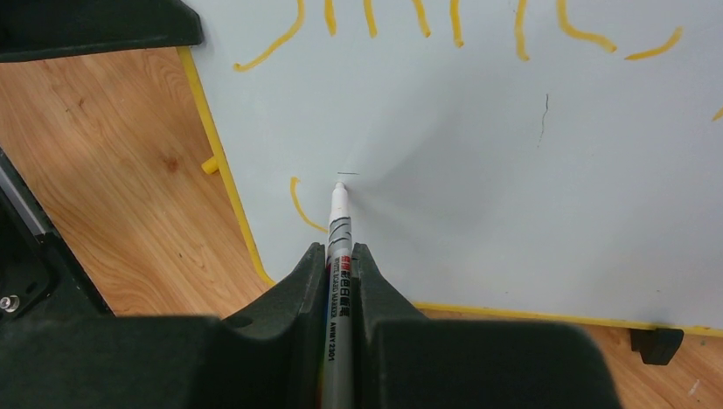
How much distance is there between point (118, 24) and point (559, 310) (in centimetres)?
27.4

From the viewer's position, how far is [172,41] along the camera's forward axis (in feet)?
0.498

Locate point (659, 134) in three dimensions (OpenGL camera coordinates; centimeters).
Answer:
(12.3, 2.9, -15.5)

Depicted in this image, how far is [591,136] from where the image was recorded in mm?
160

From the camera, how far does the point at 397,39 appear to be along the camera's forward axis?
14.5 centimetres

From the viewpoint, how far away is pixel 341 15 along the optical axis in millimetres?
143

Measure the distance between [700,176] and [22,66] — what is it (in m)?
0.571

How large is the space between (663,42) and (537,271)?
0.413 ft

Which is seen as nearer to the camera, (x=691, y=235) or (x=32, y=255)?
(x=691, y=235)

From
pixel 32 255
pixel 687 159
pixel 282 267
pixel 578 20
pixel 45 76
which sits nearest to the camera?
pixel 578 20

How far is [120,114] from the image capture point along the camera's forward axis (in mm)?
356

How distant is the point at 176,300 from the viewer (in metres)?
0.300

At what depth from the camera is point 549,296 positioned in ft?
0.748

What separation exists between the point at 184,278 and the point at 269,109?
0.649 feet

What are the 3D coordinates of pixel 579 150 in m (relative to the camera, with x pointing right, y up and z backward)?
(0.095, 0.024, -0.165)

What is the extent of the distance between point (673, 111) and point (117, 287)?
381 millimetres

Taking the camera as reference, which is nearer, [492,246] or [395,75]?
[395,75]

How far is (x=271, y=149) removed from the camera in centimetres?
18.5

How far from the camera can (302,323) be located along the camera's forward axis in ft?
0.247

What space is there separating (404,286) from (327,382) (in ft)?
0.512

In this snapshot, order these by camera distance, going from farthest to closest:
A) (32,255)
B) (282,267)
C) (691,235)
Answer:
(32,255)
(282,267)
(691,235)

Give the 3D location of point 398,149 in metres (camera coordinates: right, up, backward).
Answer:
(0.017, 0.026, -0.177)
